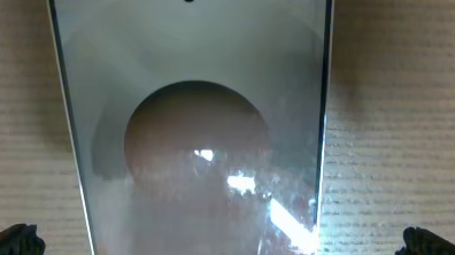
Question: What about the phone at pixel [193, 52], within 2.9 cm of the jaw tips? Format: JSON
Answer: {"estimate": false}

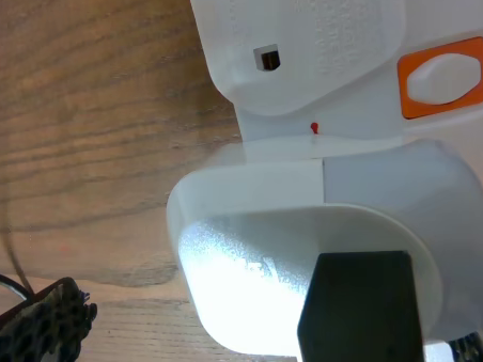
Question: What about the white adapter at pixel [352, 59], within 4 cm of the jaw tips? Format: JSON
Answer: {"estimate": false}

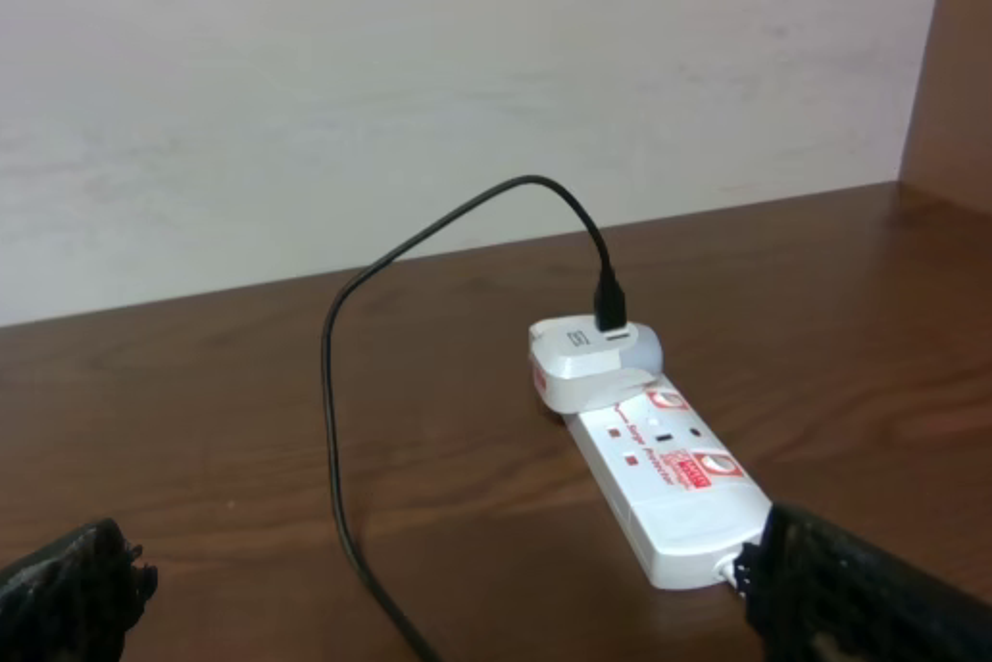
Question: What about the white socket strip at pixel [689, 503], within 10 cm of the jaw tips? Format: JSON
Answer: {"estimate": false}

